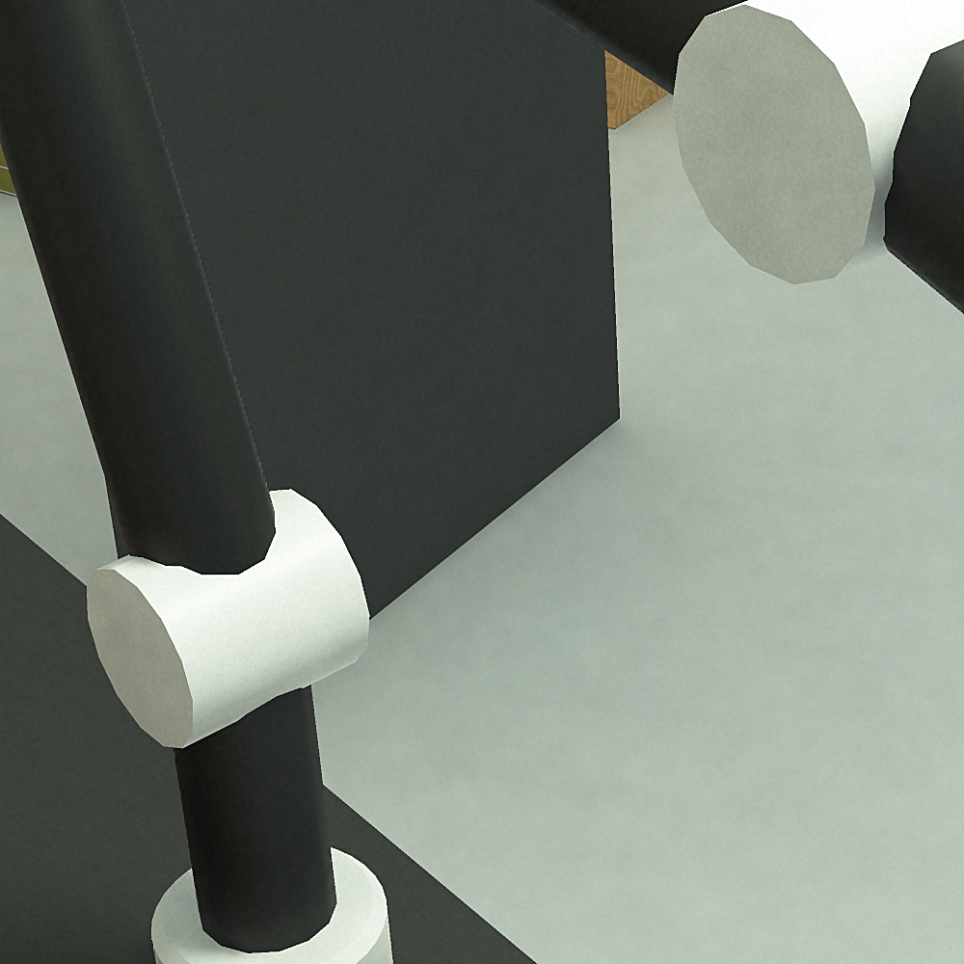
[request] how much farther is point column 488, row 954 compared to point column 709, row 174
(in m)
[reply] 0.32
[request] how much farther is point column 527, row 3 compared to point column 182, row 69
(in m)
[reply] 0.32
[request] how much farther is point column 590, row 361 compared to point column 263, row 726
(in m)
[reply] 1.56
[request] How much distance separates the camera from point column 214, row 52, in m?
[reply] 1.79
